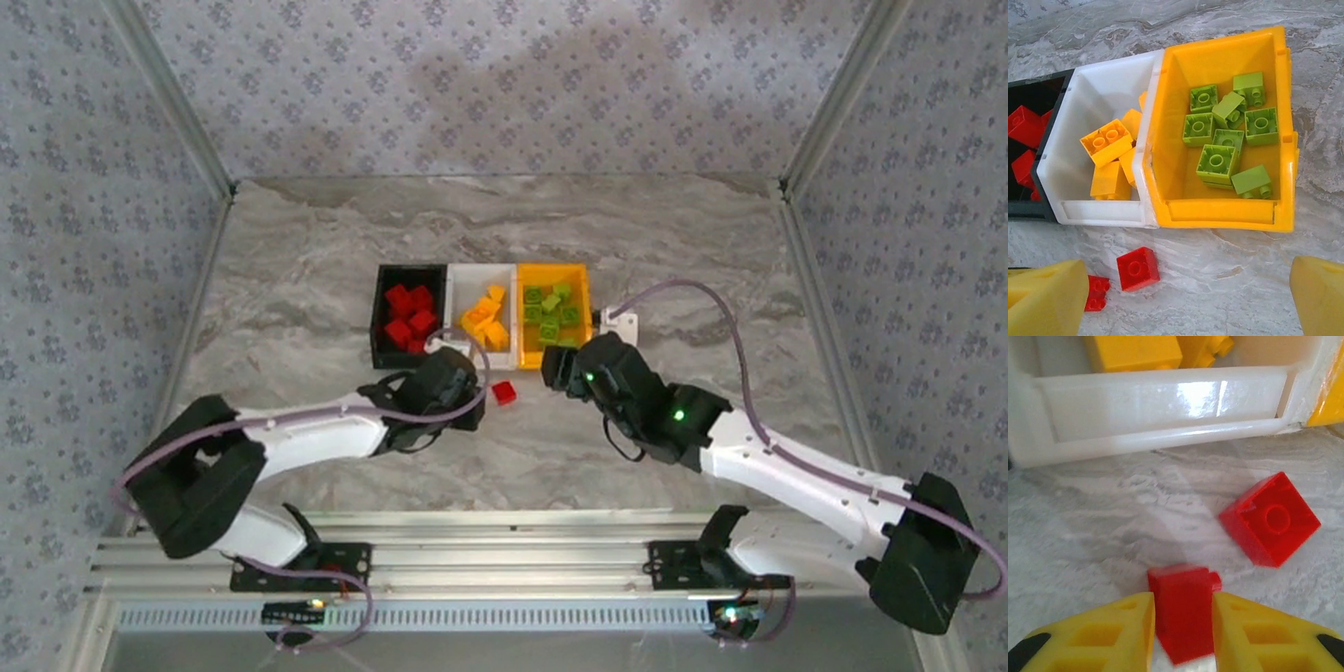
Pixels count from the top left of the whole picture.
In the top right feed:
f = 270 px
**To aim at the orange-yellow bin @ x=1171, y=105, must I shift up or down in what my camera sees?**
Up.

**Determine how far the end effector tips are from the black bin @ x=1031, y=80.**
36.3 centimeters.

**Should the end effector go left or right so it's aligned with the orange-yellow bin @ x=1171, y=105?**
Left.

**If the hand keeps moving straight where it points, how far until the fingertips are level with the orange-yellow bin @ x=1171, y=105?**
20.5 centimeters.

